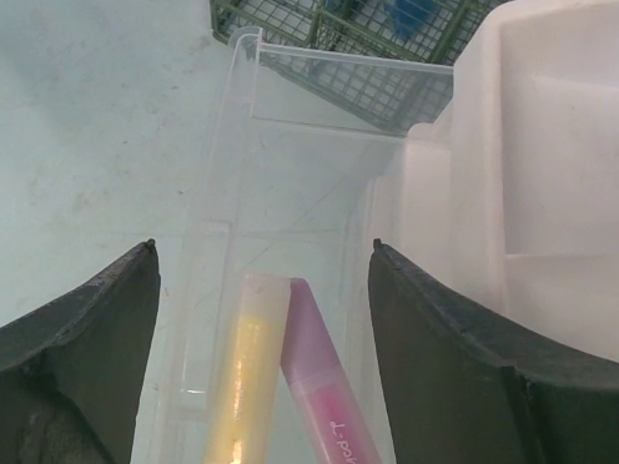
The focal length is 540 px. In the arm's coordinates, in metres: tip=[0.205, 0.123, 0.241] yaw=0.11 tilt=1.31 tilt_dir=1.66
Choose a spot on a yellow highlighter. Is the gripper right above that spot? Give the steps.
Yellow highlighter: at (247, 378)
Where the gripper would land: (250, 306)
Offset right in the image ≈ -0.001 m
Offset up in the image ≈ -0.028 m
Image right, in the arm's axes = (cos(yaw), sin(yaw)) = (cos(0.11), sin(0.11)) = (0.994, 0.110)
Image up, in the arm's axes = (-sin(yaw), cos(yaw)) = (-0.110, 0.994)
Move = offset right × image right + offset up × image up = -0.001 × (0.994, 0.110) + (-0.028) × (-0.110, 0.994) = (0.002, -0.028) m
Goal = tip + move = (0.205, 0.123) + (0.002, -0.028) = (0.207, 0.095) m
Distance to move = √(0.002² + (-0.028)²) = 0.028 m
Lined up (within 0.02 m)? 0.028 ≥ 0.02, so no
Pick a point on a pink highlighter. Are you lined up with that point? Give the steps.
Pink highlighter: at (347, 454)
Where the gripper would land: (250, 306)
Offset right in the image ≈ 0.037 m
Offset up in the image ≈ -0.054 m
Image right, in the arm's axes = (cos(yaw), sin(yaw)) = (cos(0.11), sin(0.11)) = (0.994, 0.110)
Image up, in the arm's axes = (-sin(yaw), cos(yaw)) = (-0.110, 0.994)
Move = offset right × image right + offset up × image up = 0.037 × (0.994, 0.110) + (-0.054) × (-0.110, 0.994) = (0.043, -0.050) m
Goal = tip + move = (0.205, 0.123) + (0.043, -0.050) = (0.248, 0.073) m
Distance to move = √(0.043² + (-0.050)²) = 0.066 m
Lined up (within 0.02 m)? 0.066 ≥ 0.02, so no
